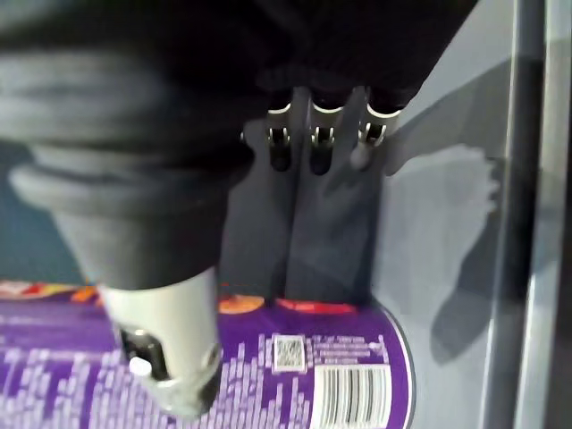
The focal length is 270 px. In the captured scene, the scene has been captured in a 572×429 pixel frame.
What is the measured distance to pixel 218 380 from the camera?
0.289ft

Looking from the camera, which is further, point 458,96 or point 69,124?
point 458,96

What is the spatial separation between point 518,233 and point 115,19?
0.16 metres

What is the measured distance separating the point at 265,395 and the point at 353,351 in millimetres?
50

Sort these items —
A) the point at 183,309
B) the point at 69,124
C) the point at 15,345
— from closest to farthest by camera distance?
the point at 69,124, the point at 183,309, the point at 15,345

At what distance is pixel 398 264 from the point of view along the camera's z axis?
0.17 metres

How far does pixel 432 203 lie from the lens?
0.511 ft

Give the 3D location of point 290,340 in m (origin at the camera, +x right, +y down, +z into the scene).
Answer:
(0.006, 0.058, 0.136)

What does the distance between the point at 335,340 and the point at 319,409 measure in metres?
0.03

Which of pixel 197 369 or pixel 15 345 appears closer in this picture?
pixel 197 369

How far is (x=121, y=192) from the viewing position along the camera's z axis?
48mm

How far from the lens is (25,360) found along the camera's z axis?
10.7cm

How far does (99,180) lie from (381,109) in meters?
0.10

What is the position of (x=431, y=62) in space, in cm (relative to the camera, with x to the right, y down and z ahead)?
(3.9, -4.2, 6.9)

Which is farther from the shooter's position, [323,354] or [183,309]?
[323,354]

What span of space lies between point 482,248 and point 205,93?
146mm

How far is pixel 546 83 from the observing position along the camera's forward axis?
11.7 cm

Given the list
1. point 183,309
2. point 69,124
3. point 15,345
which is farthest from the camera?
point 15,345

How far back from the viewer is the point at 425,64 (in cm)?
6.9

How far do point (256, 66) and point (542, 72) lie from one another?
147 mm

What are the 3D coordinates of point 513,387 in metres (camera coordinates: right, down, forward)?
(0.107, 0.074, 0.121)

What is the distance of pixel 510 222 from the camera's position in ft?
0.41

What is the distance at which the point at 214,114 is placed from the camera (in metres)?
0.05
